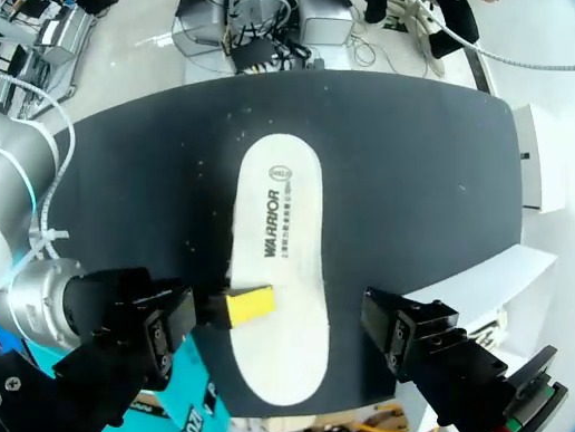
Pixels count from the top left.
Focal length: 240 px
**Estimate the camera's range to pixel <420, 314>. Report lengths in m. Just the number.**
0.065

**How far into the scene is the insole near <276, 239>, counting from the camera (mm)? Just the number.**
179

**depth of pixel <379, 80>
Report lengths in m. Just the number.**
0.326

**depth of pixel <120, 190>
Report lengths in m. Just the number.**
0.327

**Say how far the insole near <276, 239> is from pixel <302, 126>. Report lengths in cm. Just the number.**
21.4

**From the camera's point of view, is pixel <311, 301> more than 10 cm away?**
Yes

